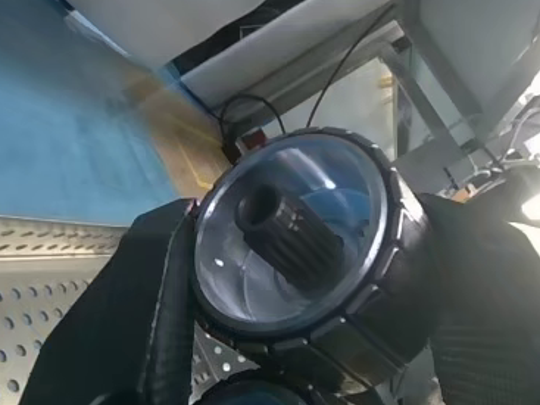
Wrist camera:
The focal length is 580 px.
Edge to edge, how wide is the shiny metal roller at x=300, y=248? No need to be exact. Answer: The shiny metal roller at x=300, y=248: about 33 mm.
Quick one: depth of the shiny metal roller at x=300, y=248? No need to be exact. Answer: Somewhere near 80 mm.
